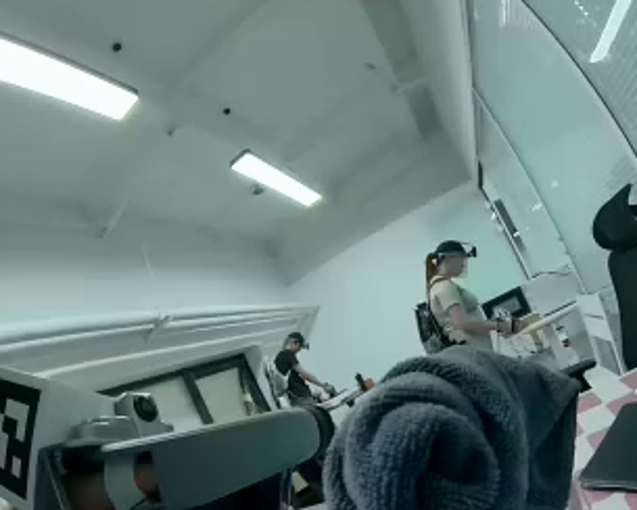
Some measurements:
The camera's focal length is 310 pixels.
the surface at (483, 130) depth estimate: 2.4 metres.
farther target (the surface at (558, 201), the surface at (312, 118)): The surface at (312, 118).
real distance the surface at (182, 147) to the surface at (312, 118): 1.3 metres.
the surface at (445, 97) behind the surface at (145, 322) (depth): 0.4 metres.
depth reading for the surface at (207, 143): 3.1 metres.
range the surface at (145, 322) to the surface at (207, 143): 1.7 metres.
the surface at (182, 147) depth: 3.1 metres.
